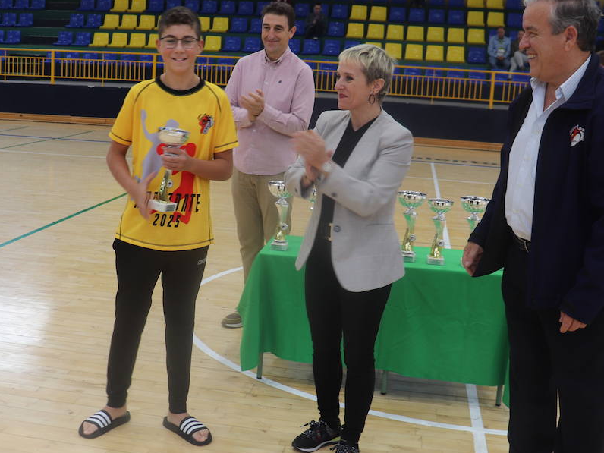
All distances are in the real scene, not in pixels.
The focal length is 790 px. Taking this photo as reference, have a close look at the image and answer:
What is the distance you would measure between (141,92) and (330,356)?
3.99 ft

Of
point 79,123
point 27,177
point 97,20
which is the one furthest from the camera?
point 97,20

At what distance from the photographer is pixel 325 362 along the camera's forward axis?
301 cm

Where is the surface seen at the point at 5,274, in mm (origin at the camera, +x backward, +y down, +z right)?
(-5156, 322, -1994)

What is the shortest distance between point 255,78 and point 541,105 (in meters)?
1.93

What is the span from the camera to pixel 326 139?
2955mm

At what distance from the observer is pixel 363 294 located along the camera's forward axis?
2.81 metres

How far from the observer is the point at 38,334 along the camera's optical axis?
13.7 ft

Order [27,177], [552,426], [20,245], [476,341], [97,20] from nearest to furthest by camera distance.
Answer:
1. [552,426]
2. [476,341]
3. [20,245]
4. [27,177]
5. [97,20]

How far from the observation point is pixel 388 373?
13.0 feet

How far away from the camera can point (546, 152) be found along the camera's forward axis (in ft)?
7.90

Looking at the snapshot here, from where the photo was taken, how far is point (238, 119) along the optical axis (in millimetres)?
4004

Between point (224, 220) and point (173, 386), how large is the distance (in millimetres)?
4156

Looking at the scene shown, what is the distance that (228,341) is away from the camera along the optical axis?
14.3ft

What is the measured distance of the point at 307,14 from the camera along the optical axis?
55.2 ft

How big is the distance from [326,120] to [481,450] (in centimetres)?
149

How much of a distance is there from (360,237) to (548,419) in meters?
0.89

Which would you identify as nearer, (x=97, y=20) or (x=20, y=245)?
(x=20, y=245)

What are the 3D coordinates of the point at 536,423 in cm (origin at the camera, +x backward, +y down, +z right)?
(-278, 68, 80)

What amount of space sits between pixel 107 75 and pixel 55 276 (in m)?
10.9

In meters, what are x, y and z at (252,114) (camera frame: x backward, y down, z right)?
(-3.31, -0.47, -0.21)

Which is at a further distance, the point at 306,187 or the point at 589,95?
the point at 306,187

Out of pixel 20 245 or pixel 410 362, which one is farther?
pixel 20 245
